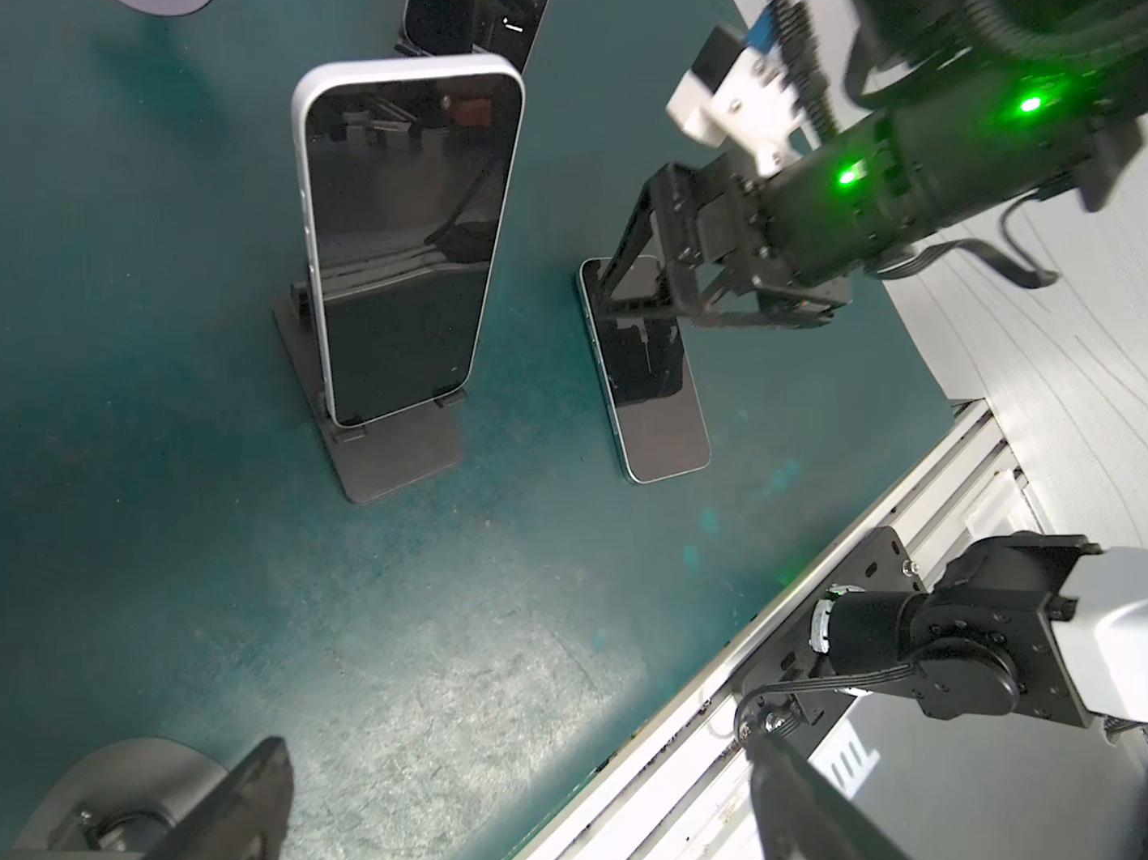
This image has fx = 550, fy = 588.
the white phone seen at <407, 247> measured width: 7.0 cm
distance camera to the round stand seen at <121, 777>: 23.3 cm
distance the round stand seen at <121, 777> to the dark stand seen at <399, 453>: 18.0 cm
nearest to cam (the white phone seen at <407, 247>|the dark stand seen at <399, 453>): The white phone
